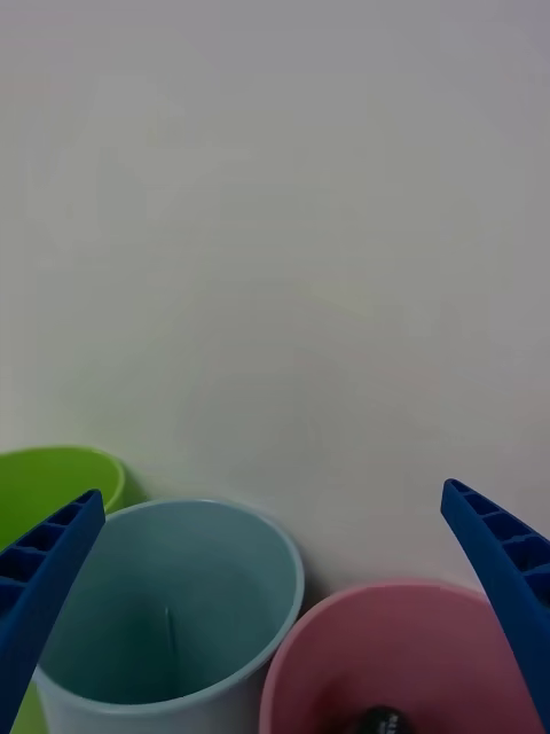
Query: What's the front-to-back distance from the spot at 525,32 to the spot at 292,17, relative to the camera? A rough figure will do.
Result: 0.05 m
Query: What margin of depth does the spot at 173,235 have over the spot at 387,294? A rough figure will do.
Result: 0.07 m
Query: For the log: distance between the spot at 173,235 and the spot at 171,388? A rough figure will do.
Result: 0.12 m
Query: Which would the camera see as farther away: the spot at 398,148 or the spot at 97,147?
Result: the spot at 97,147
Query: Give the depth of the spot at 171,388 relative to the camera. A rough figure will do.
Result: 0.36 m
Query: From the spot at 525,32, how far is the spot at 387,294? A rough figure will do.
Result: 0.13 m
